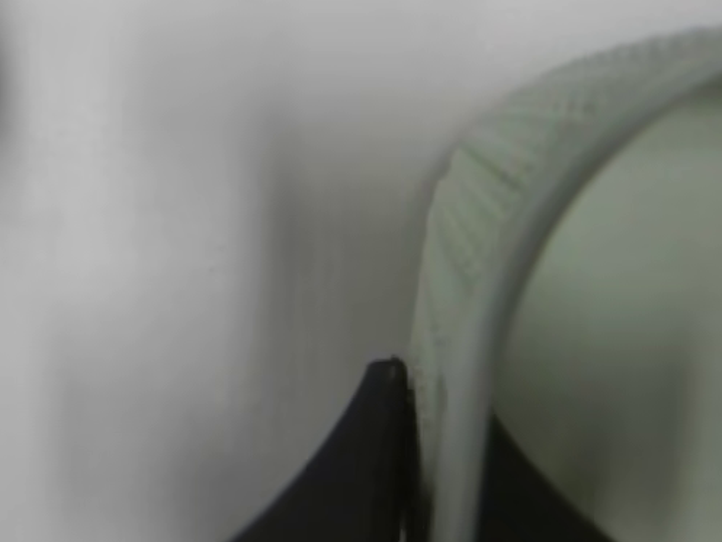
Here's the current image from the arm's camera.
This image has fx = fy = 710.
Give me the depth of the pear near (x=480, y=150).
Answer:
I don't see any pear in this image.
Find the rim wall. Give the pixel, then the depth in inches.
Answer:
(x=446, y=381), 4.3 inches
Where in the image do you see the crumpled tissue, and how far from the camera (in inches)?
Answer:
This photo doesn't show any crumpled tissue.
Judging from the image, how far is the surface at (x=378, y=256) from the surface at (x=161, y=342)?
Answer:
2.1 inches.
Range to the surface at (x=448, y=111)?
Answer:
6.7 inches.
